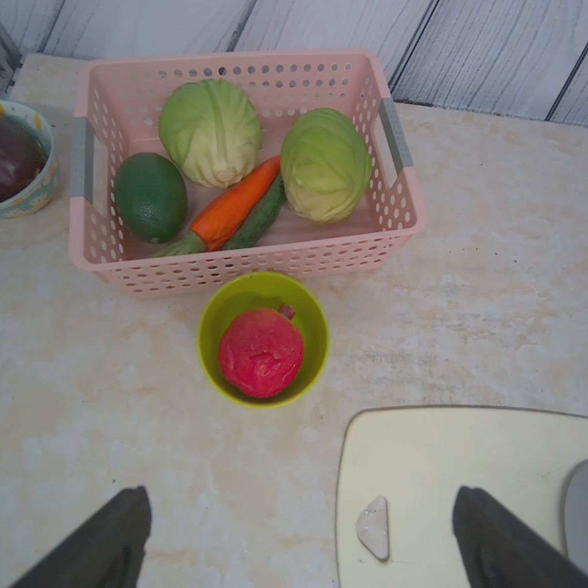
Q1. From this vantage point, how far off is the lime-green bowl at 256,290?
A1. ~30.3 cm

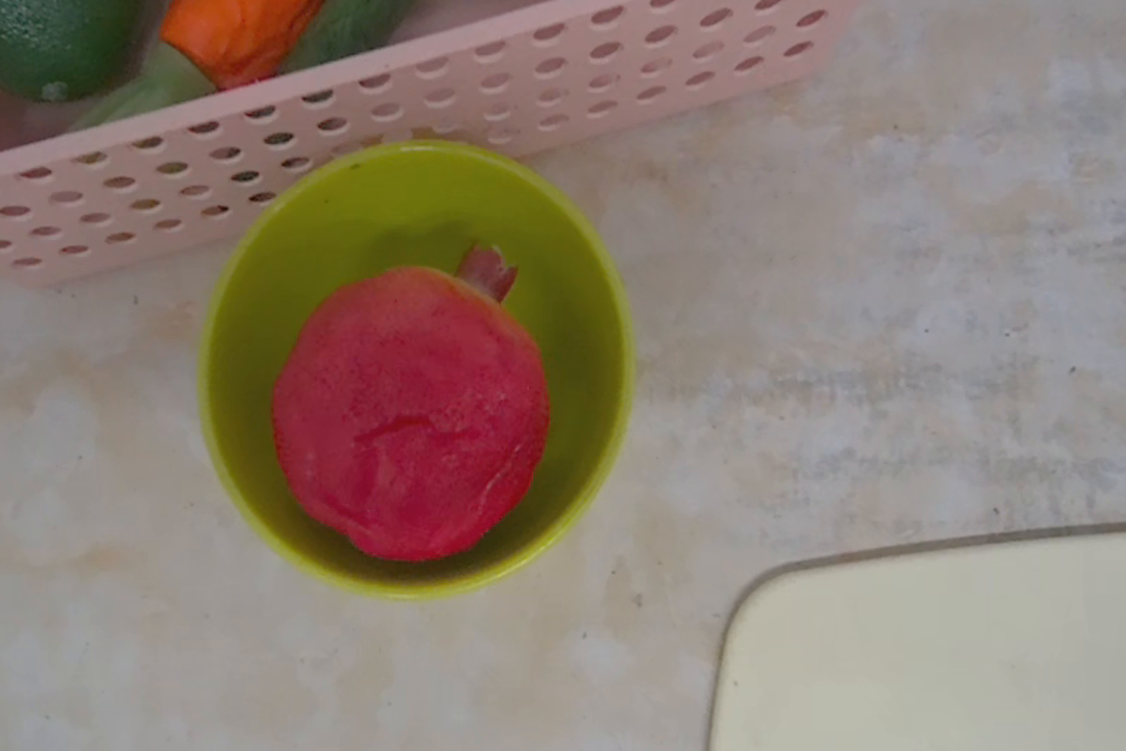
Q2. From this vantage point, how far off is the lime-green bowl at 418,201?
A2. ~26.0 cm

